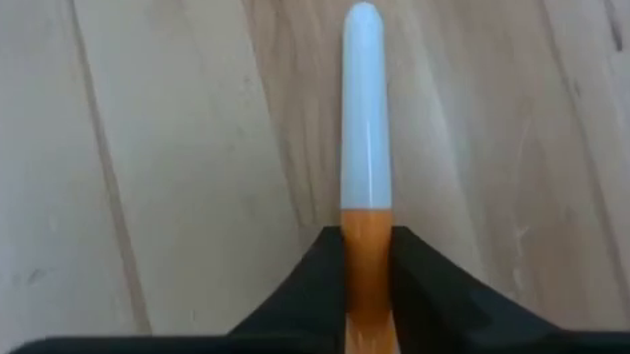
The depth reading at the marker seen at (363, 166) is 9.8 centimetres.
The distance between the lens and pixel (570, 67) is 10.6 centimetres.
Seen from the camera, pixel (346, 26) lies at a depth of 10.4 centimetres.
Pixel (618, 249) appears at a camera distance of 10.6 centimetres.
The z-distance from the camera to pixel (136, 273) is 10.9 centimetres.
